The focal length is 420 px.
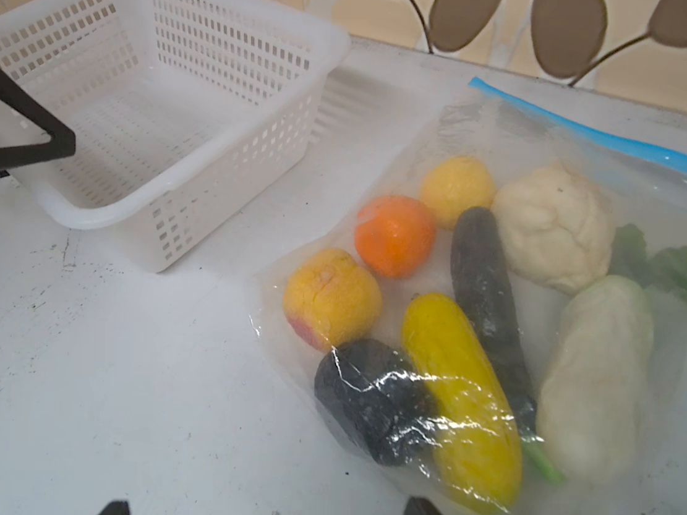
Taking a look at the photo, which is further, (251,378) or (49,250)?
(49,250)

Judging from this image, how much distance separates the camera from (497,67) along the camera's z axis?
1.810ft

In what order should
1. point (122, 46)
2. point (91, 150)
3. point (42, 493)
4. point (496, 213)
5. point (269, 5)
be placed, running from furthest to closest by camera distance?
point (122, 46)
point (91, 150)
point (269, 5)
point (496, 213)
point (42, 493)

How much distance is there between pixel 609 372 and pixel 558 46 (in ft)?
1.260

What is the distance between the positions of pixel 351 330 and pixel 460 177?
0.152 m

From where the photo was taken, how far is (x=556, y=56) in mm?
516

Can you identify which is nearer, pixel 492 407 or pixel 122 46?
pixel 492 407

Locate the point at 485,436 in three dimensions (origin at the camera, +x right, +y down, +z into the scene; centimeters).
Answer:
(7.0, 8.6, 22.3)

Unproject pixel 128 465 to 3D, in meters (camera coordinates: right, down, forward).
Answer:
(-0.138, 0.126, 0.240)

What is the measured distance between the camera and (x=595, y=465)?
221 millimetres

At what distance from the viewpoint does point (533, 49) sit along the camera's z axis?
0.521m

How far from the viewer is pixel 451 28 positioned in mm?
547

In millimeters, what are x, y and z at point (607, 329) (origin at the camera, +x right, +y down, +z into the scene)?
(144, 39, 264)

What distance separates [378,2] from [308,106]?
0.984ft

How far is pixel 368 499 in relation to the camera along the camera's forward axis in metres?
0.241

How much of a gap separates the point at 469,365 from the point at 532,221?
0.113 metres

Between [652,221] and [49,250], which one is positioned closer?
[49,250]

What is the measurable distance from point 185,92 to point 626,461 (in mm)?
491

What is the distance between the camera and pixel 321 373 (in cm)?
24.4

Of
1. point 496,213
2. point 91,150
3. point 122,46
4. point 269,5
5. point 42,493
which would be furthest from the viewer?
point 122,46

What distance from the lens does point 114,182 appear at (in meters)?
0.393

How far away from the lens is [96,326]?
0.982 feet

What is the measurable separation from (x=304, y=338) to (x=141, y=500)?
13.9 centimetres
